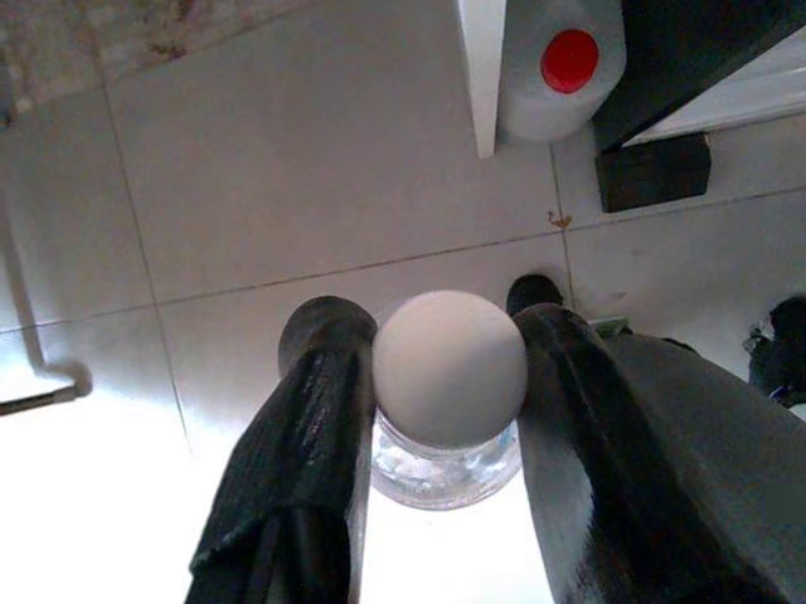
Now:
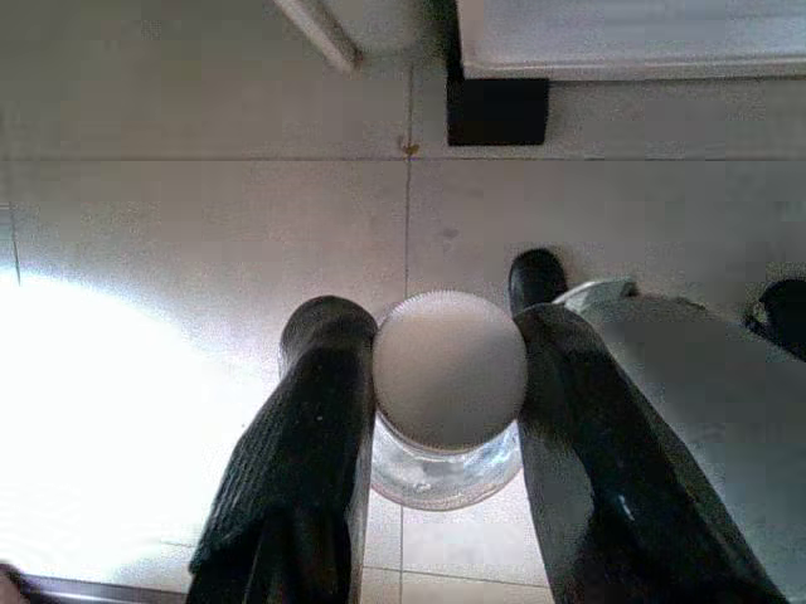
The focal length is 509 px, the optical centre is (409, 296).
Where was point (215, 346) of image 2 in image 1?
hidden
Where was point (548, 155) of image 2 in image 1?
[712, 200]
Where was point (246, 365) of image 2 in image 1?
hidden
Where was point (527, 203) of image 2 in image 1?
[693, 252]
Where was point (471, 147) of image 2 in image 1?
[629, 210]
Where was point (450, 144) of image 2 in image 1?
[605, 211]
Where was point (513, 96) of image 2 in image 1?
[671, 154]
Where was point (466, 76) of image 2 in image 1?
[623, 146]
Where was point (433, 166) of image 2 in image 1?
[589, 234]
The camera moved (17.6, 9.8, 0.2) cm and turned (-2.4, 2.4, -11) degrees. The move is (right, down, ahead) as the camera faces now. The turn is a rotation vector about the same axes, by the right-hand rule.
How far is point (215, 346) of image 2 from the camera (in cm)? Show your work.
Match in image 1: hidden, so can't triangulate
Depth by eye ≈ 70.7 cm
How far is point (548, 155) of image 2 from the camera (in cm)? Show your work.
Match in image 1: (712, 200)
Lens distortion: small
Without the rotation = (712, 200) rotated by (2.4, -2.4, 11) degrees = (700, 237)
Parallax in x = 700 - 548 = 152 px
Pixels from centre = 700 - 409 = 291 px
Depth = (focal length × move right - pixels from centre × move ahead) / parallax = (509 × 17.6 - 291 × 0.2) / 152 = (8958.4 - 58.2) / 152 = 8900.2 / 152 = 58.6 cm
